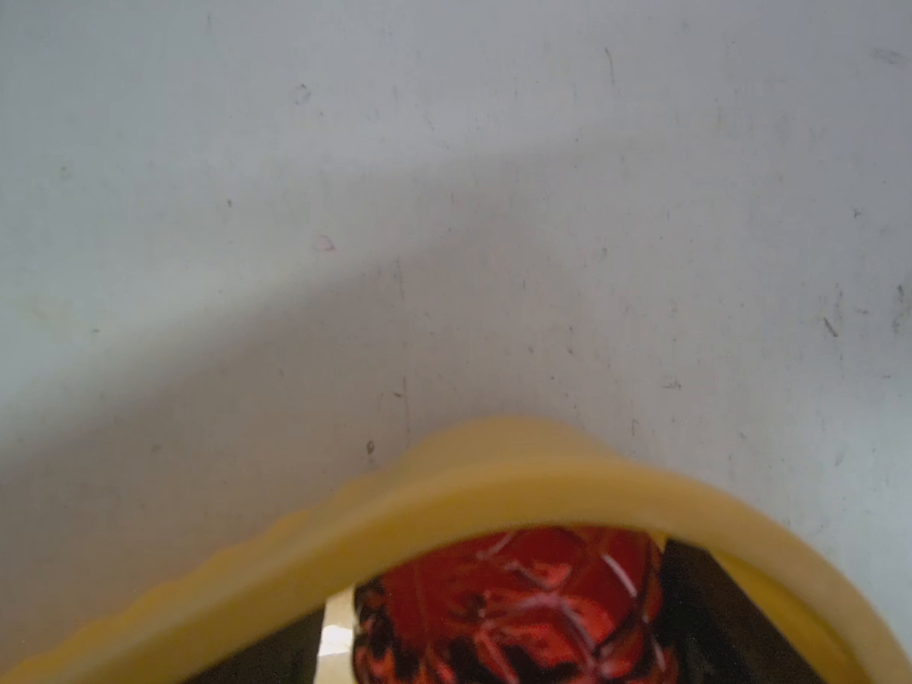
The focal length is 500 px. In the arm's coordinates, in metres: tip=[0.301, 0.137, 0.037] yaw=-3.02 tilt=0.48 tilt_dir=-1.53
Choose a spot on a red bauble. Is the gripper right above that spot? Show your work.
Red bauble: pixel (519, 613)
Where the gripper would land: (471, 565)
Error right in the image: about 0.006 m
Error up in the image: about 0.005 m, after correcting for the viewing angle (in raw pixels, the point is below the landing spot)
Image right, in the arm's axes = (cos(yaw), sin(yaw)) = (cos(-3.02), sin(-3.02)) = (-0.993, -0.121)
Image up, in the arm's axes = (-sin(yaw), cos(yaw)) = (0.121, -0.993)
Move = error right * image right + error up * image up = 0.006 * (-0.993, -0.121) + 0.005 * (0.121, -0.993) = (-0.005, -0.006) m
Goal = tip + move = (0.301, 0.137) + (-0.005, -0.006) = (0.296, 0.131) m
Length of the move = sqrt((-0.005)^2 + (-0.006)^2) = 0.008 m
Lined up (within 0.02 m)? 0.008 < 0.02, so yes
